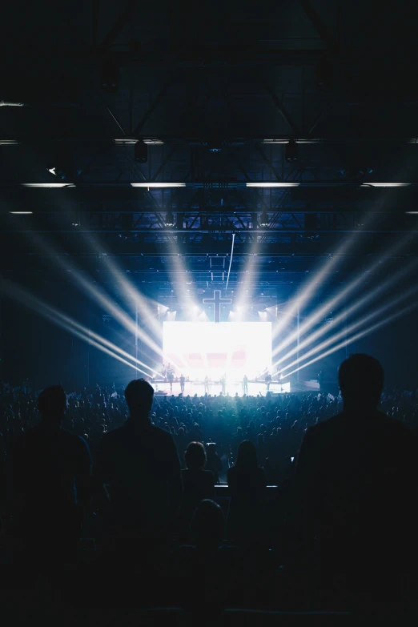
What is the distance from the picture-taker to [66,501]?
3062 millimetres

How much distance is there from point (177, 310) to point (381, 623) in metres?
30.7

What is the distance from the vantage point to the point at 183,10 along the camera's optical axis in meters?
6.13

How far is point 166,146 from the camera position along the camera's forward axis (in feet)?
41.8

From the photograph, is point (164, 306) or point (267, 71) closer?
point (267, 71)

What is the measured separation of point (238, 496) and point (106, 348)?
25587mm

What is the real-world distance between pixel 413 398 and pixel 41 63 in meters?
17.3

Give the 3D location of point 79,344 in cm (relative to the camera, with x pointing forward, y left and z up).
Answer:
(2688, 743, -179)

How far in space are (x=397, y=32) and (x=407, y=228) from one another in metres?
8.15

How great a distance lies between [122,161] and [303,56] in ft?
27.0

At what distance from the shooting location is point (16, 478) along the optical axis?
121 inches

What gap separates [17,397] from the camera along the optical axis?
17.8 m

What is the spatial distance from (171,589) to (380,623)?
105cm

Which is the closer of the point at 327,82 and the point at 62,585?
the point at 62,585

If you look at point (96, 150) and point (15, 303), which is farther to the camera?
point (15, 303)

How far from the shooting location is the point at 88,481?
3.07 m

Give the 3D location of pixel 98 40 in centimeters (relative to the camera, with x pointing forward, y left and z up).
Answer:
(814, 191, 475)

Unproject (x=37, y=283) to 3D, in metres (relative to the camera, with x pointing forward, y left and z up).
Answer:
(24.72, 9.07, 1.56)

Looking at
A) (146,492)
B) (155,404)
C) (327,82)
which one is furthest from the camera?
(155,404)

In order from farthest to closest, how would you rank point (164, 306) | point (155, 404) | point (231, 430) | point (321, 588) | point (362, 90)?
1. point (164, 306)
2. point (155, 404)
3. point (231, 430)
4. point (362, 90)
5. point (321, 588)

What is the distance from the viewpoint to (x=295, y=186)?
11523mm

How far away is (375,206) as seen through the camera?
13188 millimetres

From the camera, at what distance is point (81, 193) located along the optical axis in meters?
12.6
